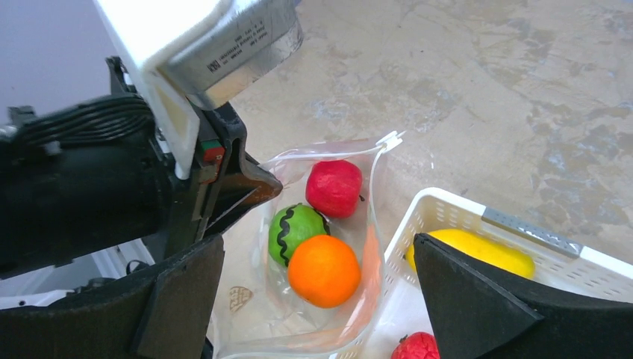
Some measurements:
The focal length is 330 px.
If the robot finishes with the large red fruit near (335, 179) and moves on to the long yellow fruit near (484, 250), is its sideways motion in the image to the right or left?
Right
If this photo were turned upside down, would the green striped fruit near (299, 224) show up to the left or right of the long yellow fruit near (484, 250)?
Right
